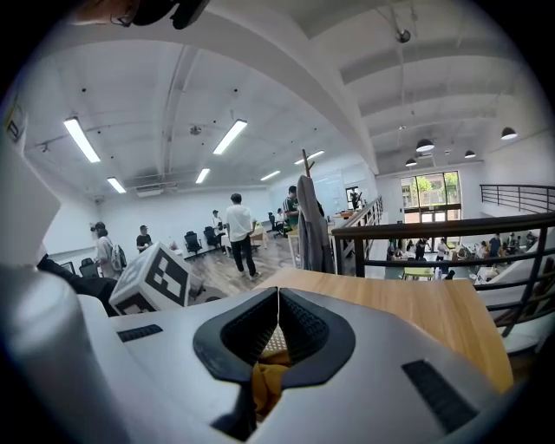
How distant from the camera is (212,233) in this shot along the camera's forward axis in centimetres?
498.4

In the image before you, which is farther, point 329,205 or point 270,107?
point 329,205

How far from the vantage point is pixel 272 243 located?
4679 millimetres

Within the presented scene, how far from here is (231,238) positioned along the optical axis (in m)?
2.576

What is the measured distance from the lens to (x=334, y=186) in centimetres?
483.5

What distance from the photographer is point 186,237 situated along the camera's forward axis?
4308 millimetres

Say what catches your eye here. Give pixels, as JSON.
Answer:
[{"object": "railing", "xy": [451, 234]}]

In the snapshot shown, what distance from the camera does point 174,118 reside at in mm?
1620

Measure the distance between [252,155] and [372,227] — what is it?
5.024 meters

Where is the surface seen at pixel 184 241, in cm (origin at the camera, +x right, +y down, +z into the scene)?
(-369.9, 73.4, 442.7)

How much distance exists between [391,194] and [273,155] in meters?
5.857

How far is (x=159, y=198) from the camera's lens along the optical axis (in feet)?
12.783

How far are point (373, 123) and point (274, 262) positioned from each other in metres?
5.261

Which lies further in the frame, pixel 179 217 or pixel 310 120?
pixel 179 217

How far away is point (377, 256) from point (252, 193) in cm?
556.8

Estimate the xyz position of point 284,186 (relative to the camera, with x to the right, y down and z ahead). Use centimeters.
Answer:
(25.1, -163.1, 583.4)

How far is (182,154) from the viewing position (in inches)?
122.98

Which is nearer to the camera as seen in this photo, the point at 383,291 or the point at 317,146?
the point at 383,291
